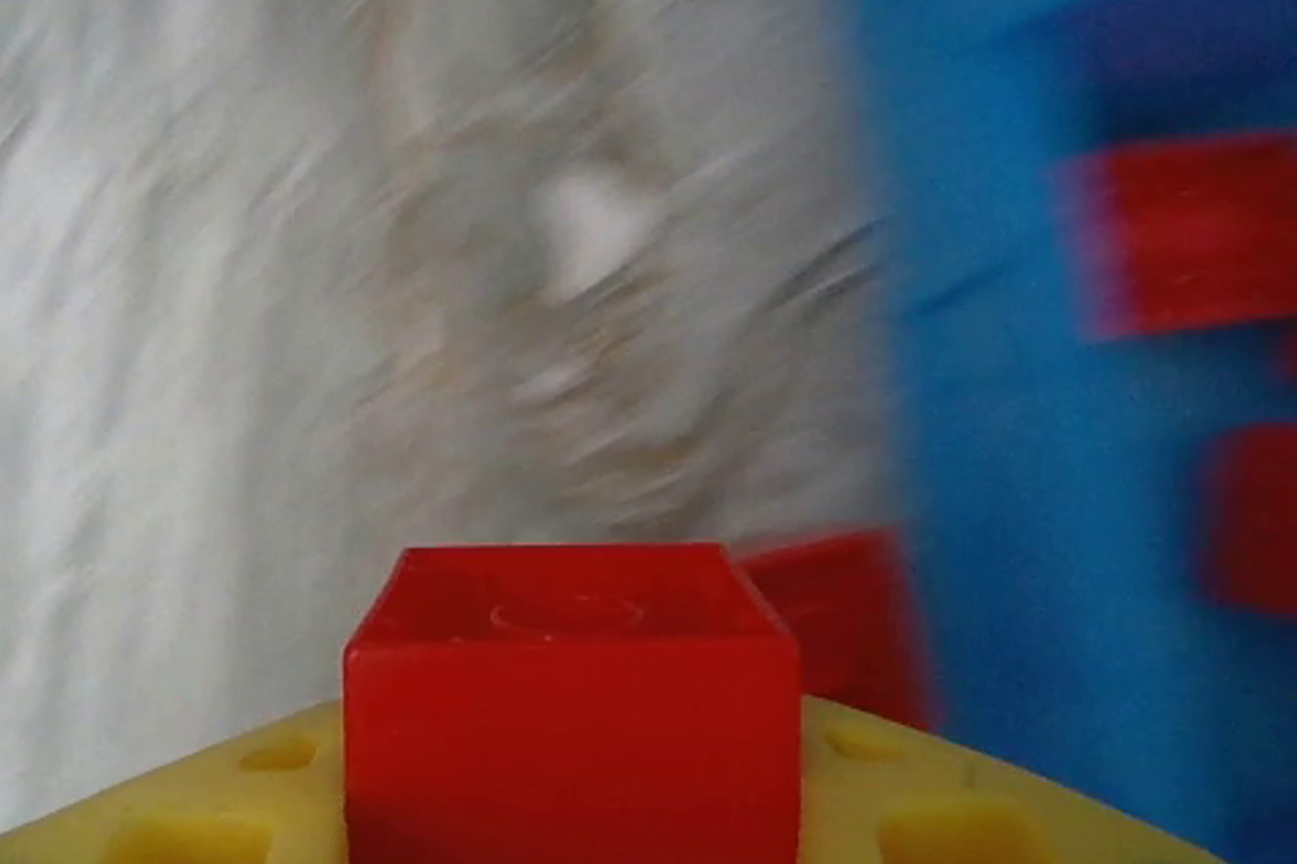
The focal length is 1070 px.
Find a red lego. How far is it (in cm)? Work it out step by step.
Pixel: (570, 718)
Edges: (347, 775), (797, 775)
Apparent size = 797 - 347 = 450 px
True size ~ 3.0 cm
Depth = focal length * true size / apparent size = 1070 * 3.0 / 450 = 7.1 cm
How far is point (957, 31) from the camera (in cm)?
14.1
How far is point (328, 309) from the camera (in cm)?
17.9
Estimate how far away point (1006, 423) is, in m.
0.143
